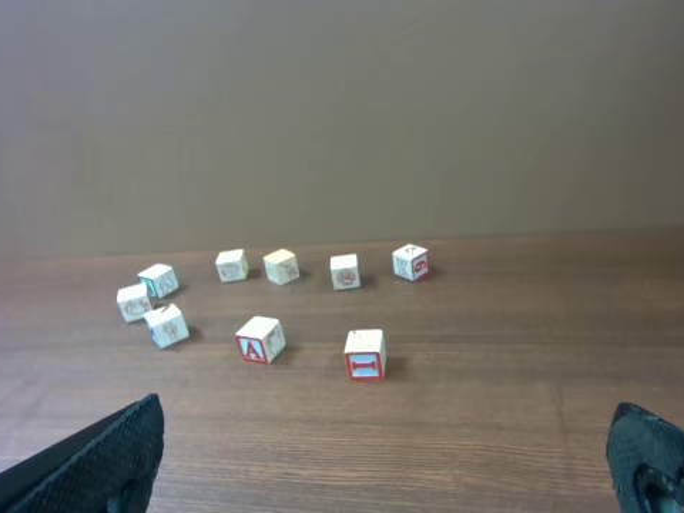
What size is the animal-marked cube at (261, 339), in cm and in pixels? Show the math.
Physical size ~ 4.5 cm
Edges: (252, 317), (270, 362)
Size in pixels = sqrt((270 - 252)**2 + (362 - 317)**2) = 48 px
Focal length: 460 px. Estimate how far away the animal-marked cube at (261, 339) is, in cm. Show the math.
Distance = focal length * physical size / size in pixels = 460 * 4.5 / 48 = 43.1 cm
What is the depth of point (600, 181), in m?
0.563
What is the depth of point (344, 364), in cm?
40.4
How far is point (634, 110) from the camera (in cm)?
52.2
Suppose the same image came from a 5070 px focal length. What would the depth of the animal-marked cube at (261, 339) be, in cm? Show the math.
Distance = focal length * physical size / size in pixels = 5070 * 4.5 / 48 = 475.3 cm
